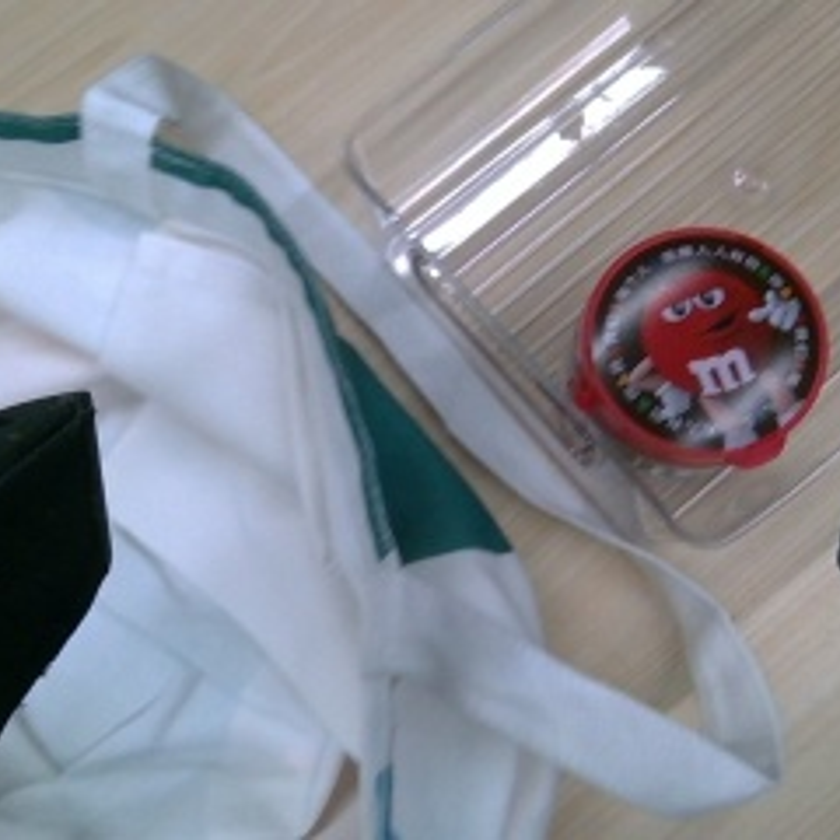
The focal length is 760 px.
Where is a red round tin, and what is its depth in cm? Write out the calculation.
Position in the image: (701, 348)
Edge pixels: (586, 324), (822, 372)
Size in the image = √((822 - 586)² + (372 - 324)²) = 241 px
Physical size ≈ 6.2 cm
Depth = focal length · physical size / size in the image = 760 · 6.2 / 241 = 19.6 cm
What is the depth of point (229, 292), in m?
0.25
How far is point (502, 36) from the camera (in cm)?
31.2
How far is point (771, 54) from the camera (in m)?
0.30
